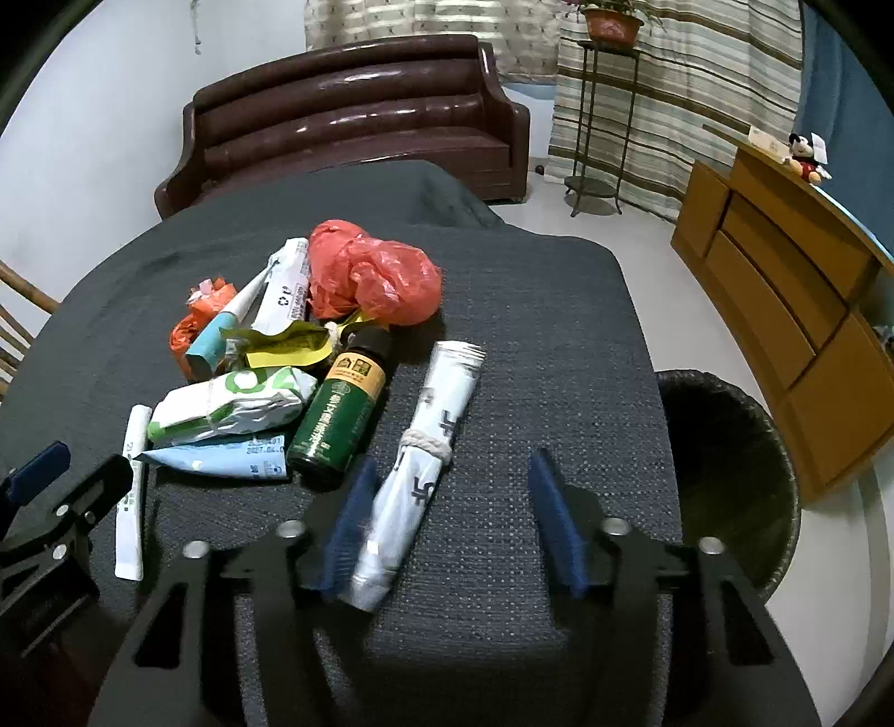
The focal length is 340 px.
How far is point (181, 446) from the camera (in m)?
0.12
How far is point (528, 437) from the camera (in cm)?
13.1
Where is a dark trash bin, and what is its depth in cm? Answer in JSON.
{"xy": [737, 485], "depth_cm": 24.8}
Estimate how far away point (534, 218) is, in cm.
149.8
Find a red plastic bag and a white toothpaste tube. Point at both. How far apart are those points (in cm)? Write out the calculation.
Red plastic bag: at (389, 278), depth ~ 14.5 cm
White toothpaste tube: at (454, 369), depth ~ 13.4 cm
Gap across the image ~ 4.9 cm
Depth gap = 14.5 - 13.4 = 1.1 cm
Total distance = sqrt(gap across the image**2 + depth gap**2) = sqrt(4.9**2 + 1.1**2) = 5.0 cm
